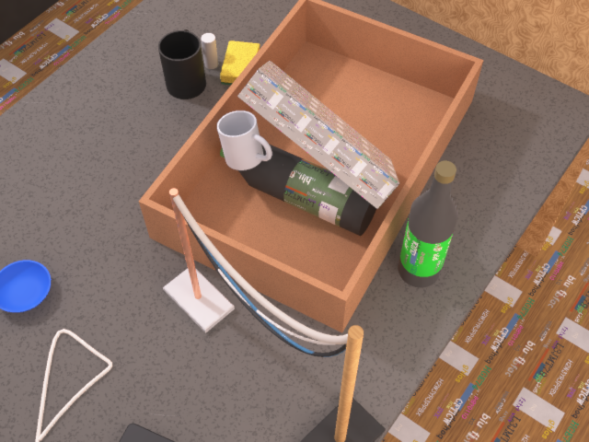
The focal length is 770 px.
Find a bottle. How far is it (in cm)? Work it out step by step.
Pixel: (429, 230)
Endpoints: (409, 218), (454, 229)
Size in pixels = √((454 - 409)² + (229 - 218)²) = 46 px
Actual size ≈ 7.2 cm
Depth = focal length × actual size / size in pixels = 770 × 7.2 / 46 = 120.5 cm
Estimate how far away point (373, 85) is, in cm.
162.4
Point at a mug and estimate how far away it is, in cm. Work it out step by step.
Pixel: (242, 145)
Endpoints: (227, 113), (254, 166)
Size in pixels = √((254 - 227)² + (166 - 113)²) = 59 px
Actual size ≈ 10.6 cm
Depth = focal length × actual size / size in pixels = 770 × 10.6 / 59 = 138.3 cm
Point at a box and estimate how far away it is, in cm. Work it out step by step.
Pixel: (320, 133)
Endpoints: (252, 77), (392, 190)
Size in pixels = √((392 - 252)² + (190 - 77)²) = 180 px
Actual size ≈ 29.4 cm
Depth = focal length × actual size / size in pixels = 770 × 29.4 / 180 = 125.8 cm
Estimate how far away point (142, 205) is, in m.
1.328
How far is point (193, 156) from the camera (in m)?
1.417
